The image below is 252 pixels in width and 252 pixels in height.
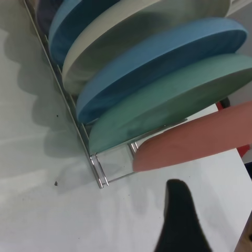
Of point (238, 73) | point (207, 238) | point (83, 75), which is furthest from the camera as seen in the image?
point (207, 238)

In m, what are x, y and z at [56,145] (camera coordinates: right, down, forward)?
(-0.073, 0.021, 0.338)

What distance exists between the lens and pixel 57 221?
1.005 feet

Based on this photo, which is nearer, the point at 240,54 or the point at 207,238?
the point at 240,54

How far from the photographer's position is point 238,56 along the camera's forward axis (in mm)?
266

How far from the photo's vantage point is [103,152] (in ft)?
1.256

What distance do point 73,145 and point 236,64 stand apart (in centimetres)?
18.9

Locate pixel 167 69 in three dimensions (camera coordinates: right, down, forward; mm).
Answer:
(37, -50, 289)

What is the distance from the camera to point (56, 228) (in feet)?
0.993

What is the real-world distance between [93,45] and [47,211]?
0.527 ft

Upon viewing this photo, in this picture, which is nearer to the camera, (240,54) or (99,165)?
(240,54)

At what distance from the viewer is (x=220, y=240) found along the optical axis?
525mm

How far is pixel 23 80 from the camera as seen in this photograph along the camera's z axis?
336 millimetres

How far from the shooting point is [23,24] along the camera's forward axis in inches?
14.42

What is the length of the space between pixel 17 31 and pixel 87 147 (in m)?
0.149

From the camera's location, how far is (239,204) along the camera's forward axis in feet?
2.078

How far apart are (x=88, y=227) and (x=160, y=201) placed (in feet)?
0.799
